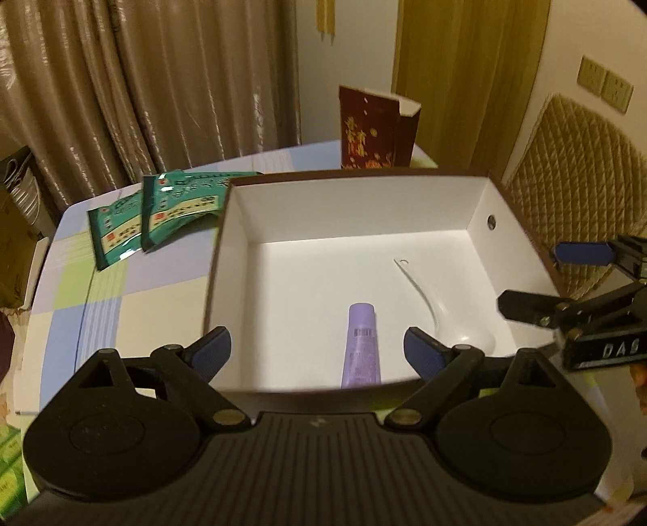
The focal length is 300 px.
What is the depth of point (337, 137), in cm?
94.6
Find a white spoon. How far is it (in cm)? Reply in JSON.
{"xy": [465, 334], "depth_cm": 32.4}
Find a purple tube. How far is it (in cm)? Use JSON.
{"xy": [361, 348], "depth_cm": 29.9}
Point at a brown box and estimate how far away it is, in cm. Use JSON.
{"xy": [481, 206], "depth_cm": 37.4}
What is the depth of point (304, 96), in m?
1.169
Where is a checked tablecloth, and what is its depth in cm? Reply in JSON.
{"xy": [121, 308], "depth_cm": 34.7}
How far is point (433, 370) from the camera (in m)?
0.103
